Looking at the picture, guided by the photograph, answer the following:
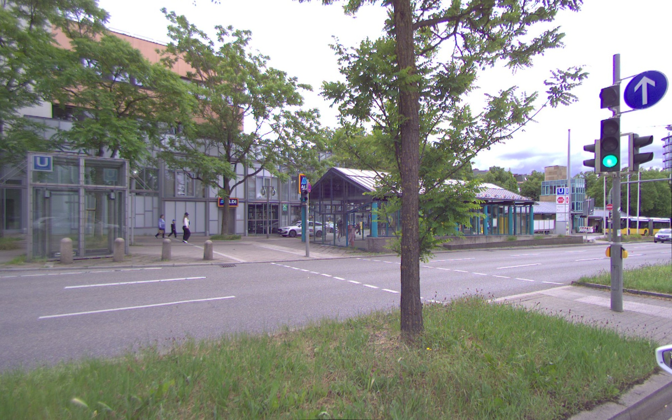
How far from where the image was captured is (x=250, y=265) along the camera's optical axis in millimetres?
11770

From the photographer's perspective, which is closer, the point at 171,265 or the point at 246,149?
the point at 171,265

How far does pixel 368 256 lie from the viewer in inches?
618

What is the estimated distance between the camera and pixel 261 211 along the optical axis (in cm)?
3150

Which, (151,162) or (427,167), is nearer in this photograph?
(427,167)

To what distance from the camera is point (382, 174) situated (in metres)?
3.73

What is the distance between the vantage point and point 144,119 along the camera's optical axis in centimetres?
1754

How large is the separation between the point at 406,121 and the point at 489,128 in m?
0.75

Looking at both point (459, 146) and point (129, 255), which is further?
point (129, 255)

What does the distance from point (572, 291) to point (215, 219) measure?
87.2ft

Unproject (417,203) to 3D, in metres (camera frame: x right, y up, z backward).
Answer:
(0.84, 0.09, -3.65)

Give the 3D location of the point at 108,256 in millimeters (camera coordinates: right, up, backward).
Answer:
(-8236, -1500, -12327)

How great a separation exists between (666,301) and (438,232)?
20.0 ft

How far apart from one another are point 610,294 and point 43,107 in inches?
1280

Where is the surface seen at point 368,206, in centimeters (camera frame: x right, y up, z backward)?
(32, 6, -370)

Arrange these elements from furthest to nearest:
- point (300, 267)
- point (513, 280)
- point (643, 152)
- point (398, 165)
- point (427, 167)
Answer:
point (300, 267) > point (513, 280) > point (643, 152) > point (427, 167) > point (398, 165)

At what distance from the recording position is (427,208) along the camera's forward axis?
135 inches

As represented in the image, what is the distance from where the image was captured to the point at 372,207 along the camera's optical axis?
3820 millimetres

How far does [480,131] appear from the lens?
12.3 feet

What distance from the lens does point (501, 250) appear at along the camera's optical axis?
19.0 meters

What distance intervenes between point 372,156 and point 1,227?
27.7m

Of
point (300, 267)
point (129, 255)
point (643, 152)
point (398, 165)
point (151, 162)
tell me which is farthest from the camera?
point (151, 162)

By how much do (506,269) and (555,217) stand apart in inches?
1002
